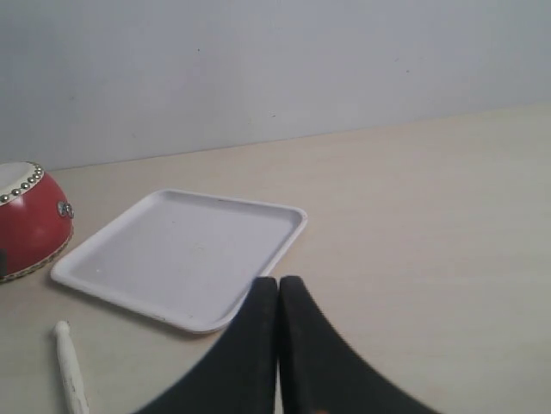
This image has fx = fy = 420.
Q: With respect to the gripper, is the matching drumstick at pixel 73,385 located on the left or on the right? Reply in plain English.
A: Horizontally, the matching drumstick at pixel 73,385 is offset from the gripper to the left.
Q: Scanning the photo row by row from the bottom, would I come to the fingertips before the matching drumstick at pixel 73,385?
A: No.
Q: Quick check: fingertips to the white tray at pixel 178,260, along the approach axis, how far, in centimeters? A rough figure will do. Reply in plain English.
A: In the gripper's forward direction, the gap from the tips to the white tray at pixel 178,260 measures 32 centimeters.
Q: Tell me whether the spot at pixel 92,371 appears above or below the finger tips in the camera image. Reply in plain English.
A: The spot at pixel 92,371 appears below the finger tips in the camera image.
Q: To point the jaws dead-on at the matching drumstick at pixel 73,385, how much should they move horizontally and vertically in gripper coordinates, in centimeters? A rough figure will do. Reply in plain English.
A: In the gripper's own frame, pointing the fingers straight at the matching drumstick at pixel 73,385 calls for a shift of 17 centimeters left and 20 centimeters down.
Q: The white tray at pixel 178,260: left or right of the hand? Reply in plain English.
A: With respect to the fingers, the white tray at pixel 178,260 is located on the left.
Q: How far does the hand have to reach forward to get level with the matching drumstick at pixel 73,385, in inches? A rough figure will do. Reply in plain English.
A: In the gripper's forward direction, the gap from the tips to the matching drumstick at pixel 73,385 measures 7 inches.
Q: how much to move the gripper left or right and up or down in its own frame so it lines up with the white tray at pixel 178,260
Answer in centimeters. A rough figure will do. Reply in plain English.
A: The sideways and vertical offset from the gripper's axis to the white tray at pixel 178,260 is 11 centimeters left and 17 centimeters down.
